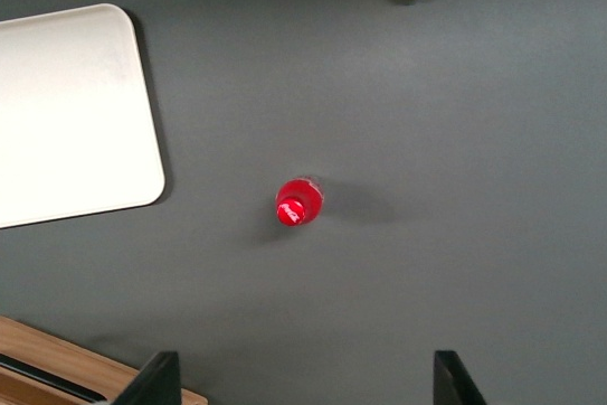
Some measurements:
> Does the ray from the fingers go within 0.024 m of the small red bottle at (299,201)? Write 1 for yes and 0 for no.
0
> From the camera, how far is the small red bottle at (299,201)? Use m.
In camera coordinates, the small red bottle at (299,201) has a depth of 0.424 m.
